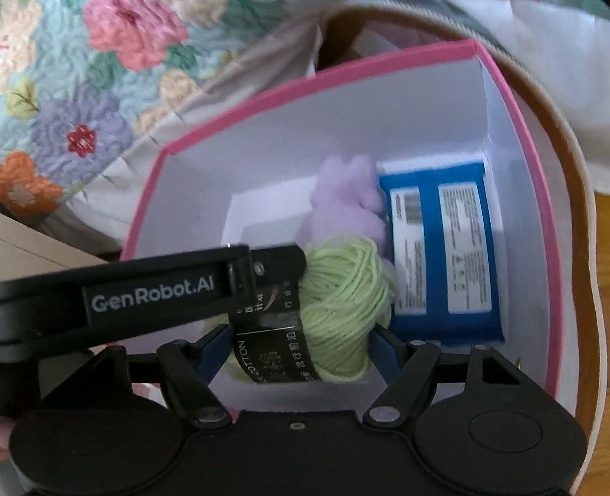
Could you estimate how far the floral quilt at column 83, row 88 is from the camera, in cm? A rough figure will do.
Roughly 23 centimeters from the viewpoint.
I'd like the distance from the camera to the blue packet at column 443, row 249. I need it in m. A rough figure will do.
0.18 meters or so.
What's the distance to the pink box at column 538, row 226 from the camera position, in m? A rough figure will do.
The pink box at column 538, row 226 sits about 0.09 meters away.
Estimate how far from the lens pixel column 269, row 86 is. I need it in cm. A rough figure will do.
Pixel column 269, row 86 sits about 28 centimeters away.
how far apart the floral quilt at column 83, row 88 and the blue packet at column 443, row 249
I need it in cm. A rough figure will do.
Straight line: 40 centimeters.
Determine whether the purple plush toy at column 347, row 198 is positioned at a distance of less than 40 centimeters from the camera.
yep
